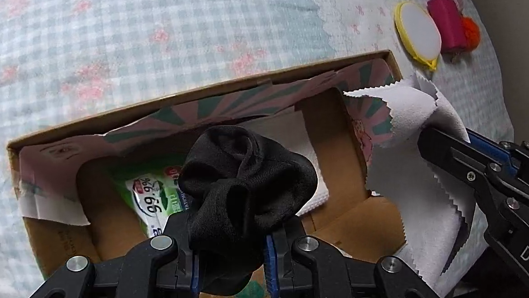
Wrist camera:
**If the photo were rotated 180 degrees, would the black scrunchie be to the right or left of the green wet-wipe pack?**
left

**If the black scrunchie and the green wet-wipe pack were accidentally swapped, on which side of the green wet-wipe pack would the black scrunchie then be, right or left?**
left

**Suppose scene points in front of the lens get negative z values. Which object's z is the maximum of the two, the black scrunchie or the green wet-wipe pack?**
the black scrunchie

